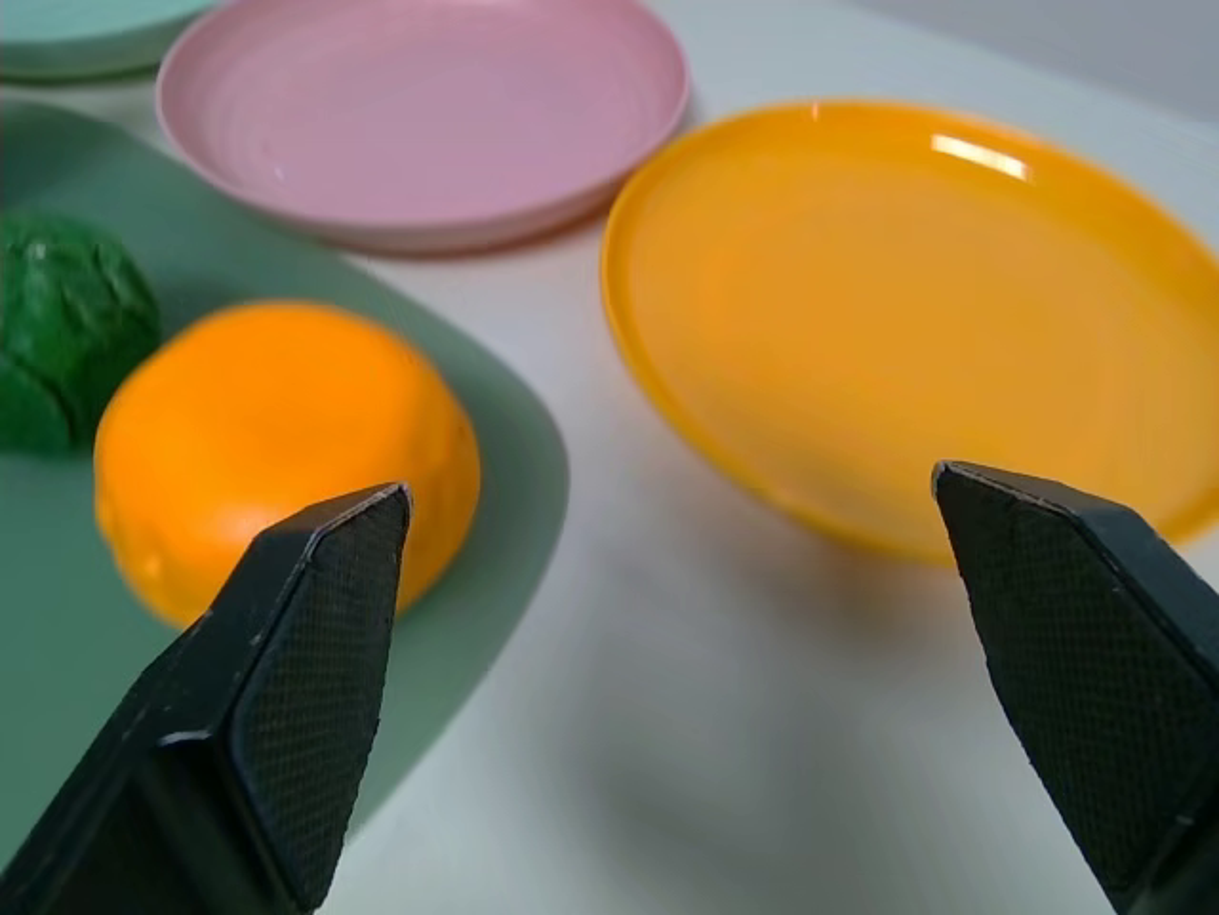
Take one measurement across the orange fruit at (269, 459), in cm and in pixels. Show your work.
Real span ~ 7.0 cm
Edges: (96, 473), (474, 444)
Span in pixels = sqrt((474 - 96)**2 + (473 - 444)**2) = 379 px
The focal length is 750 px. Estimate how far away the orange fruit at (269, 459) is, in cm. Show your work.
Depth = focal length * real span / span in pixels = 750 * 7.0 / 379 = 13.9 cm
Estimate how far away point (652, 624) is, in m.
0.19
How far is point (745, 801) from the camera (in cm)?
16.1
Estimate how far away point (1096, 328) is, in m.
0.25
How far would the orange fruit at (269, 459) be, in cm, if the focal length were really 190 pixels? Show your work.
Depth = focal length * real span / span in pixels = 190 * 7.0 / 379 = 3.5 cm
